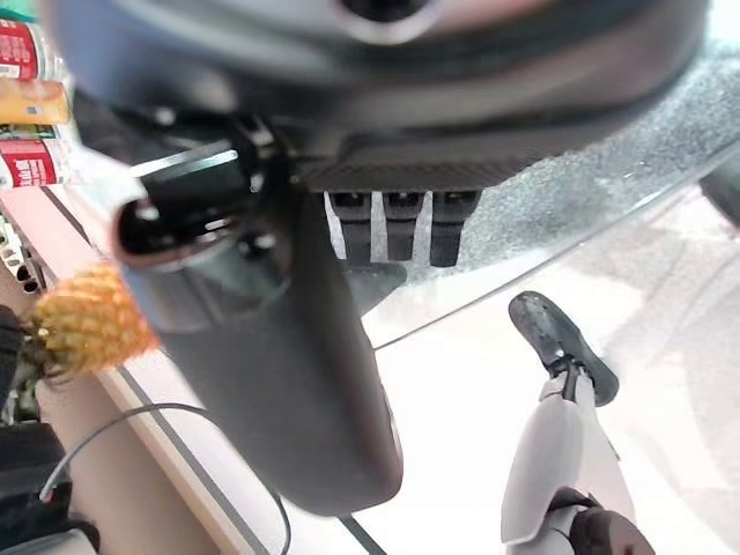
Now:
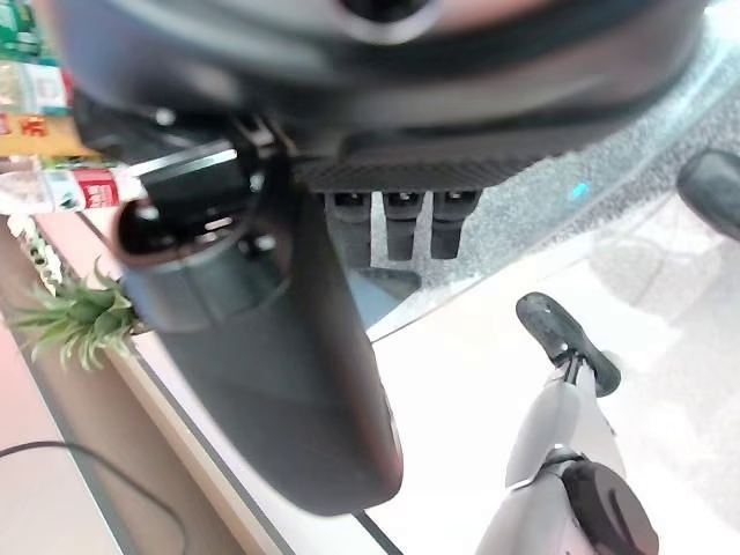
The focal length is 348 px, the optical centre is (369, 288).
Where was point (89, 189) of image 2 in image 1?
[17, 163]
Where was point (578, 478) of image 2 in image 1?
[591, 541]
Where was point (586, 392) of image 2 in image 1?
[587, 410]
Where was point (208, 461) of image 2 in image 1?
[179, 459]
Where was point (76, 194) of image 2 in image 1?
[4, 170]
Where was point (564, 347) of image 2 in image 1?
[560, 353]
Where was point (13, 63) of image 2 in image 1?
out of view
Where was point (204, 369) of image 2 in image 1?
on the gripper
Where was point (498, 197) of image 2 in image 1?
hidden
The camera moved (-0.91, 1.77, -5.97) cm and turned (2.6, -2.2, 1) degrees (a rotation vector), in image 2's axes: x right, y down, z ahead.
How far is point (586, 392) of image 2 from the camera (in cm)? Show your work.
Same point in image 1: (587, 410)
Lens distortion: small
With the camera's turn undone = (587, 410) rotated by (-2.6, 2.2, -1) degrees = (612, 427)
Shift in y = 427 - 392 = 35 px
Pixels from centre = 427 - 288 = 139 px
Depth = (focal length · move down - pixels from centre · move ahead) / shift = (348 · 1.77 - 139 · (-5.97)) / 35 = (615.96 - (-829.83)) / 35 = 1445.79 / 35 = 41.3 cm
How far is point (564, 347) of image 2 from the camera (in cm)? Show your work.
Same point in image 1: (560, 353)
Lens distortion: small
With the camera's turn undone = (560, 353) rotated by (-2.6, 2.2, -1) degrees = (581, 368)
Shift in y = 368 - 347 = 21 px
Pixels from centre = 368 - 288 = 80 px
Depth = (focal length · move down - pixels from centre · move ahead) / shift = (348 · 1.77 - 80 · (-5.97)) / 21 = (615.96 - (-477.6)) / 21 = 1093.56 / 21 = 52.1 cm
